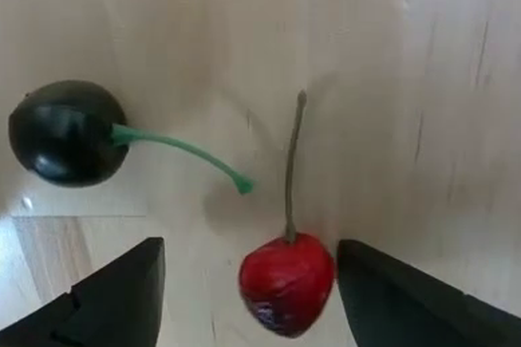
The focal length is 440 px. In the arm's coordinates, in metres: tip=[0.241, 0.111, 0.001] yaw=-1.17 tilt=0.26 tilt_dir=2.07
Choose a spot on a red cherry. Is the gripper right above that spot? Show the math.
Red cherry: pixel (289, 287)
Where the gripper would land: (254, 256)
Gap right in the image: about 0.011 m
Gap up in the image: about -0.003 m
Image right, in the arm's axes = (cos(yaw), sin(yaw)) = (cos(-1.17), sin(-1.17)) = (0.390, -0.921)
Image up, in the arm's axes = (-sin(yaw), cos(yaw)) = (0.921, 0.390)
Move = gap right * image right + gap up * image up = 0.011 * (0.390, -0.921) + (-0.003) * (0.921, 0.390) = (0.002, -0.011) m
Goal = tip + move = (0.241, 0.111) + (0.002, -0.011) = (0.243, 0.100) m
Length of the move = sqrt(0.002^2 + (-0.011)^2) = 0.011 m
Lined up (within 0.02 m)? 0.011 < 0.02, so yes
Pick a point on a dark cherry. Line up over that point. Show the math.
Dark cherry: pixel (66, 134)
Where the gripper would land: (254, 256)
Gap right in the image: about -0.040 m
Gap up in the image: about 0.033 m
Image right, in the arm's axes = (cos(yaw), sin(yaw)) = (cos(-1.17), sin(-1.17)) = (0.390, -0.921)
Image up, in the arm's axes = (-sin(yaw), cos(yaw)) = (0.921, 0.390)
Move = gap right * image right + gap up * image up = -0.040 * (0.390, -0.921) + 0.033 * (0.921, 0.390) = (0.015, 0.050) m
Goal = tip + move = (0.241, 0.111) + (0.015, 0.050) = (0.256, 0.161) m
Length of the move = sqrt(0.015^2 + 0.050^2) = 0.052 m
Lined up before the move (within 0.02 m)? 0.052 >= 0.02, so no
